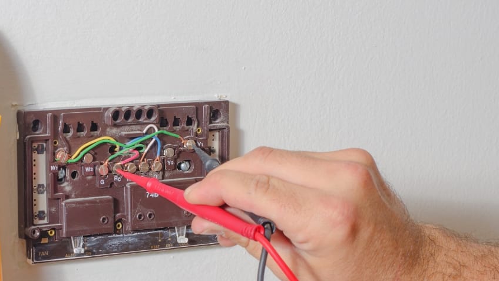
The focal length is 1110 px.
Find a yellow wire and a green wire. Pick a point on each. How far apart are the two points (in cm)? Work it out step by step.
Yellow wire: pixel (90, 143), depth ≈ 63.5 cm
Green wire: pixel (121, 144), depth ≈ 64.4 cm
Difference across the image ≈ 1.7 cm
Depth difference = 64.4 - 63.5 = 0.9 cm
Straight-line distance = sqrt(difference across the image^2 + depth difference^2) = sqrt(1.7^2 + 0.9^2) = 1.9 cm
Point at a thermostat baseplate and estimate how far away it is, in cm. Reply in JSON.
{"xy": [104, 194], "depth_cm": 64.5}
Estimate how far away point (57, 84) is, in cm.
63.1
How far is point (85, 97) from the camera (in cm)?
63.9
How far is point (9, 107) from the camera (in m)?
0.622
